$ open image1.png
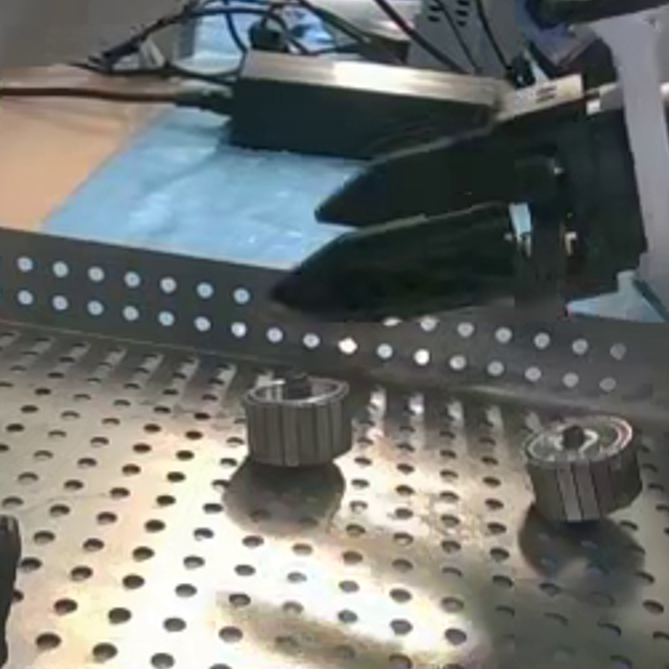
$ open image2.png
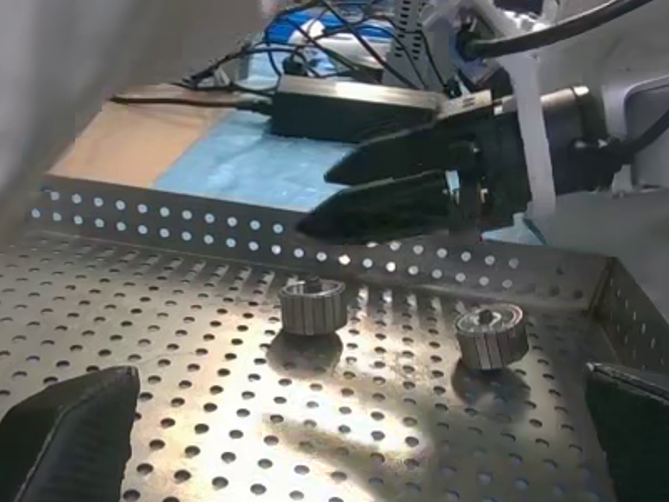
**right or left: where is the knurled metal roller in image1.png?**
right

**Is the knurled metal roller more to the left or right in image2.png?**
right

